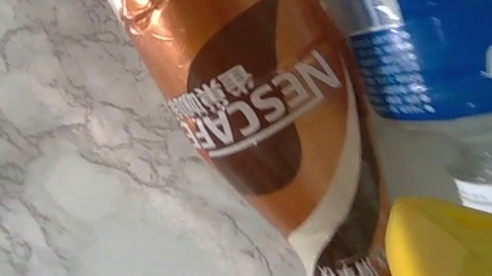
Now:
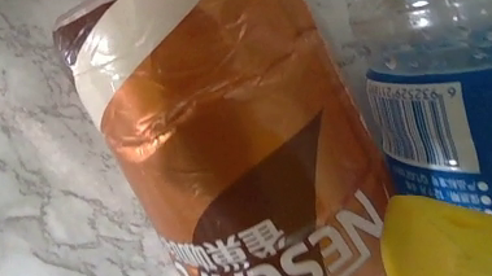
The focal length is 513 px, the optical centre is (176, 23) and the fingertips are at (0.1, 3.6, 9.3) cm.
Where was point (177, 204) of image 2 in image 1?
[173, 60]
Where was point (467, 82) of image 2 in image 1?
out of view
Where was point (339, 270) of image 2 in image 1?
[297, 106]
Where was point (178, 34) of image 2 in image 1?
out of view
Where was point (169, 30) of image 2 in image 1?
out of view
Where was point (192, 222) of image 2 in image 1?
[184, 73]
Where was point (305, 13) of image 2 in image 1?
out of view
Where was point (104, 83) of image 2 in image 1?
out of view
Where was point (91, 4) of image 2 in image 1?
out of view
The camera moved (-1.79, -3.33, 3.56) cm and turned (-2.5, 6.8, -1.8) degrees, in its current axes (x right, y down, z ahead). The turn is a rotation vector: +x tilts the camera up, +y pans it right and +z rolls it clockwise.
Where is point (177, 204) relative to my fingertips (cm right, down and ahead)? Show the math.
Same point in image 1: (173, 60)
Lens distortion: small
Corrected for the turn = (173, 60) rotated by (2.5, -6.8, 1.8) degrees = (111, 37)
Parallax in y = 37 - 204 = -167 px
Pixels from centre = 37 - 23 = 14 px
Depth = (focal length * move down - pixels from centre * move ahead) / parallax = (513 * (-3.33) - 14 * 3.56) / (-167) = (-1708.29 - 49.84) / (-167) = -1758.13 / (-167) = 10.5 cm
Right of the camera = (x - centre x) * depth / focal length = (177 - 176) * 10.5 / 513 = 0.0 cm
Down from the camera = (y - centre y) * depth / focal length = (204 - 23) * 10.5 / 513 = 3.7 cm
Offset = (right, down, depth) - fingertips = (0.0, 3.7, 10.5) - (0.1, 3.6, 9.3) = (-0.1, 0.1, 1.2) cm
If I closed now, would that point be between the fingertips? maybe
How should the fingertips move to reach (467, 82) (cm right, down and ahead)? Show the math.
Same point in image 1: out of view, so can't triangulate
Depth ~ 10.0 cm
Right of the camera = (x - centre x) * depth / focal length = (467 - 176) * 10.0 / 513 = 5.7 cm
Down from the camera = (y - centre y) * depth / focal length = (82 - 23) * 10.0 / 513 = 1.2 cm
Offset = (right, down, depth) - fingertips = (5.7, 1.2, 10.0) - (0.1, 3.6, 9.3) = (5.6, -2.4, 0.7) cm
If I closed now, would that point be between the fingertips? no
